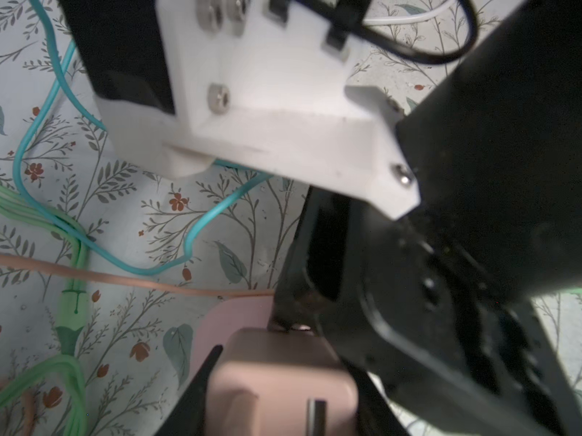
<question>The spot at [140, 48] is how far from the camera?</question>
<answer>0.053 meters</answer>
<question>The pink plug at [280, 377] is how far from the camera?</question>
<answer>0.065 meters</answer>
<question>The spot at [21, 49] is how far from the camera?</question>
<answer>0.203 meters</answer>
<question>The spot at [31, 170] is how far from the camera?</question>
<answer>0.178 meters</answer>
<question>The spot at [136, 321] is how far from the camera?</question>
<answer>0.159 meters</answer>
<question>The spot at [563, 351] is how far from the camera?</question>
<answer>0.178 meters</answer>
